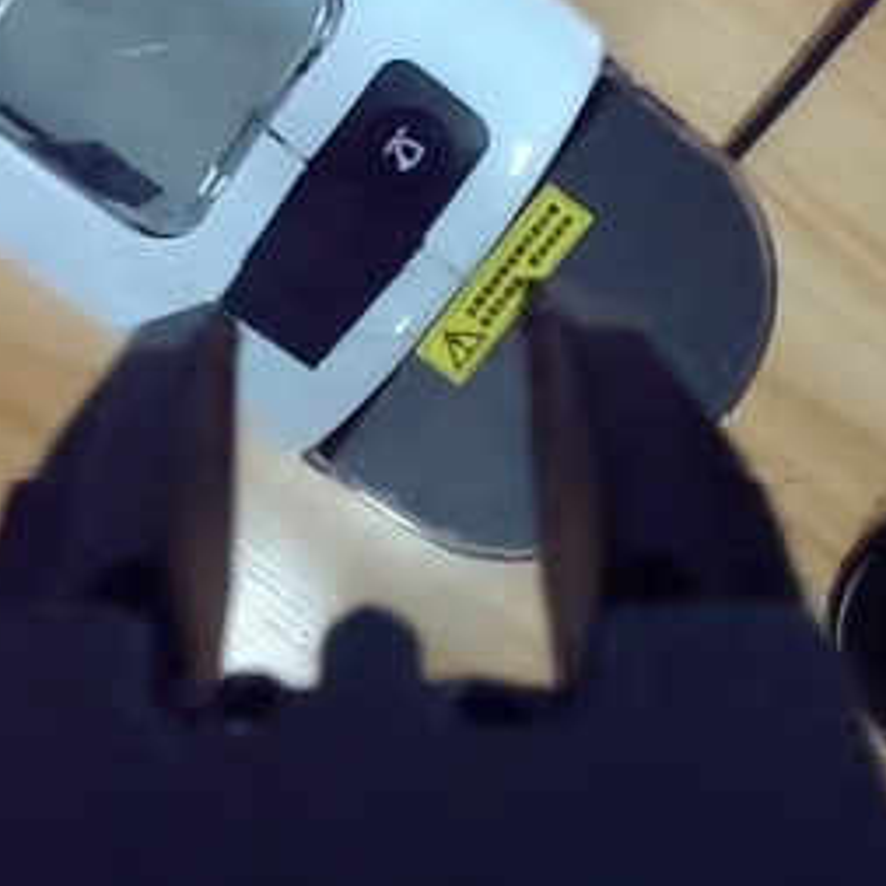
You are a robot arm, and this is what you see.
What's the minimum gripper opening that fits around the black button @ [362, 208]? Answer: 2.1 centimetres
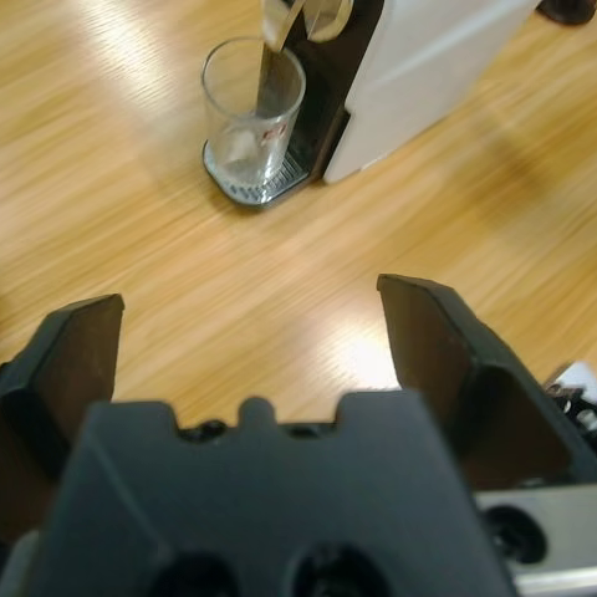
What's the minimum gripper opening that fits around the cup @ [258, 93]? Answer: 6.3 centimetres
